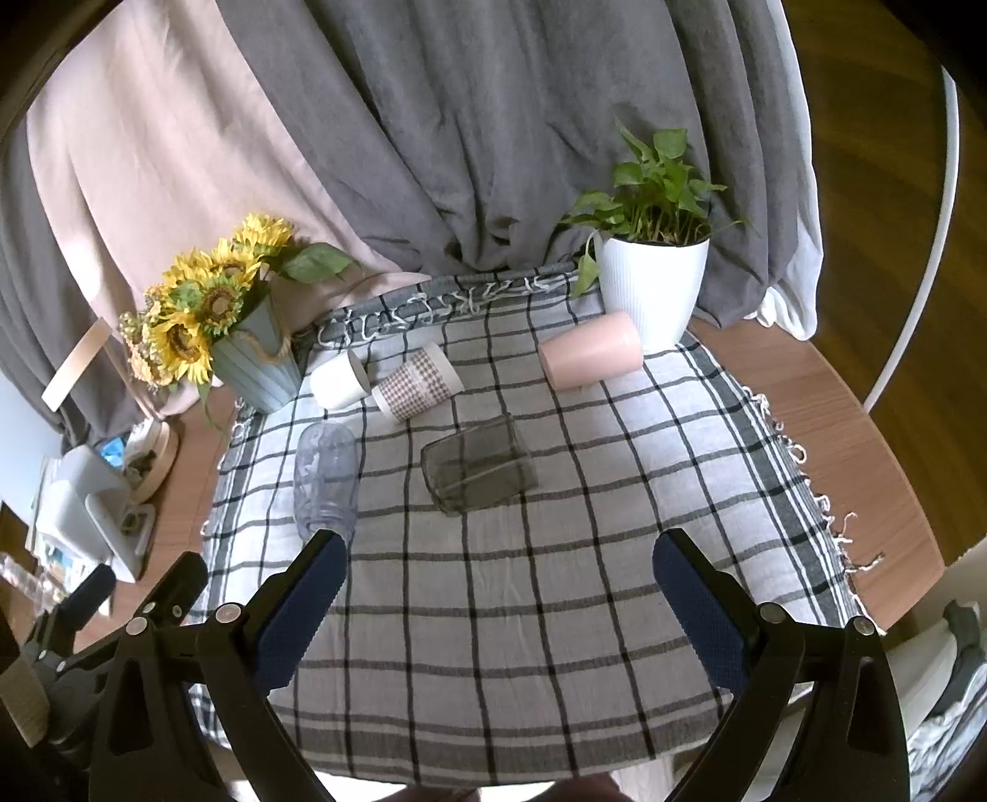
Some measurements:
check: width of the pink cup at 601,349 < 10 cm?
yep
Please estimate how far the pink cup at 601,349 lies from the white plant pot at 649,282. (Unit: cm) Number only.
9.4
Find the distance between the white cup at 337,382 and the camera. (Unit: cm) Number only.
44.9
